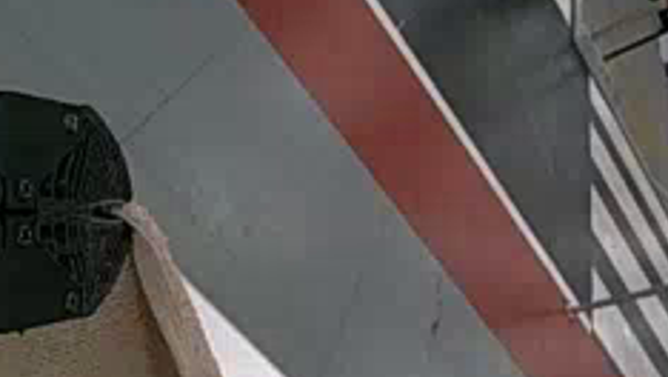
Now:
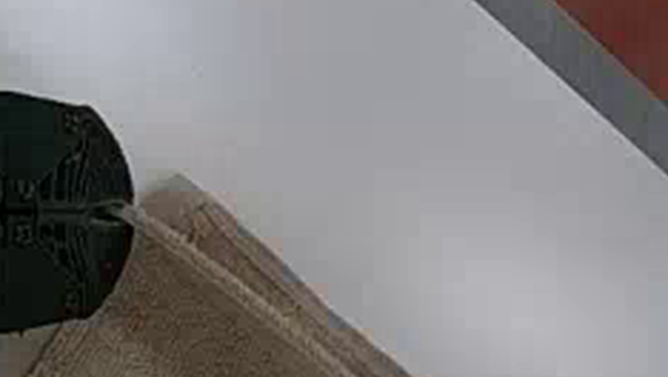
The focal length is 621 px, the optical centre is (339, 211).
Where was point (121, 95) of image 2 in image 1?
out of view
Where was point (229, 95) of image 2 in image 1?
out of view
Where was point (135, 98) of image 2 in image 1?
out of view
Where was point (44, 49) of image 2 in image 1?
out of view
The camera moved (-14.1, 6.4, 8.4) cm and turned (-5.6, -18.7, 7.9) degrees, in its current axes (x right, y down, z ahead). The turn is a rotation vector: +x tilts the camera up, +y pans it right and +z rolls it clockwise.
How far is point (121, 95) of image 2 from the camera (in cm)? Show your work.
Same point in image 1: out of view, so can't triangulate
Estimated depth: about 25.8 cm
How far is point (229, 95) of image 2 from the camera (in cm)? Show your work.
Same point in image 1: out of view, so can't triangulate
Estimated depth: about 28.3 cm
